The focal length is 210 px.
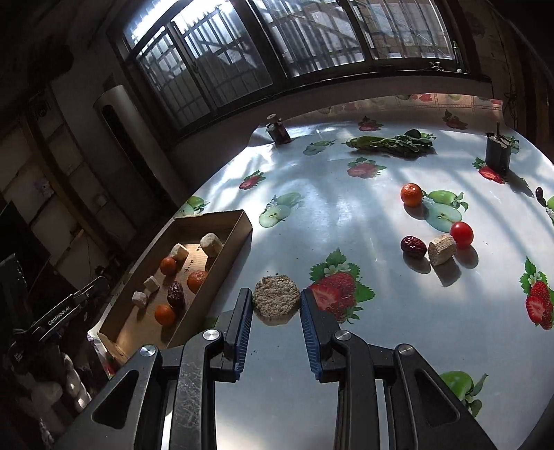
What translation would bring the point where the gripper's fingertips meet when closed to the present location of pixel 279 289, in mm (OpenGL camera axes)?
(2, 8, 11)

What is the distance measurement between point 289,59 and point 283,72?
0.376 ft

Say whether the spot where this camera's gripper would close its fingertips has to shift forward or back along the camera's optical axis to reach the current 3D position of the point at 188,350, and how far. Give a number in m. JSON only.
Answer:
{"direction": "back", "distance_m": 0.064}

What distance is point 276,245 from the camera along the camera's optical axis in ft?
1.004

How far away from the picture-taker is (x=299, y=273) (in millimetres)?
254

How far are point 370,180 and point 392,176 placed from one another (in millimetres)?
41

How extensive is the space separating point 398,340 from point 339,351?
5.08 inches

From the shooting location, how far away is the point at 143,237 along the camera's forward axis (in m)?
1.420

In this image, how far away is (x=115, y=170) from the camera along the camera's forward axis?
150.8 cm

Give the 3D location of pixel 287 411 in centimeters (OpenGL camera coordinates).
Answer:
(1.3, -15.3, -14.3)

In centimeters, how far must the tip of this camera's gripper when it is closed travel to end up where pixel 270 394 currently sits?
11.4

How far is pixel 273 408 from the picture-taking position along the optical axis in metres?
0.149

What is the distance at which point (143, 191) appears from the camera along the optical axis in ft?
5.819

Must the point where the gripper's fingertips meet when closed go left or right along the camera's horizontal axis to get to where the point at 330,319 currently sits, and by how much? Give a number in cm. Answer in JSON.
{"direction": "right", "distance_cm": 2.4}

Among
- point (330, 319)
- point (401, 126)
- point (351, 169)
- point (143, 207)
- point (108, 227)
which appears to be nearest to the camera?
point (330, 319)

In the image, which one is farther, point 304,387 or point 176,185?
point 176,185

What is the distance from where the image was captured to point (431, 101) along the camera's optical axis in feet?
1.239

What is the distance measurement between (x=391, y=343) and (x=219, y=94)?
1.941 meters

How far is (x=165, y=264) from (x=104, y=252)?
1895 millimetres

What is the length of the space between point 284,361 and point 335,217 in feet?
0.674

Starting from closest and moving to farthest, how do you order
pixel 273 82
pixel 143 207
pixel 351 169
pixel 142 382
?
pixel 142 382, pixel 351 169, pixel 273 82, pixel 143 207

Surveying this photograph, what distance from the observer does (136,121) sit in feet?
4.687

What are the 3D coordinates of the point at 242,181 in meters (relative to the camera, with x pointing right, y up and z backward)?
(-0.079, 0.148, -0.532)

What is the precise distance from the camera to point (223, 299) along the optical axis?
0.889 ft

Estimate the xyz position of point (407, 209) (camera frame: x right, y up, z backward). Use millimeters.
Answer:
(185, 41, -251)

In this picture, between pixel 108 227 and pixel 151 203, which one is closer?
pixel 108 227
